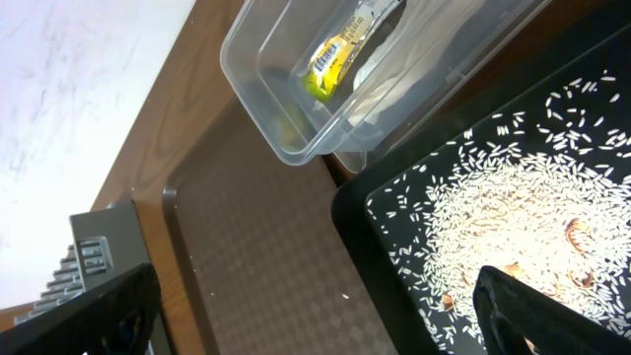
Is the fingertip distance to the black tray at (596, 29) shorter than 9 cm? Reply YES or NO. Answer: NO
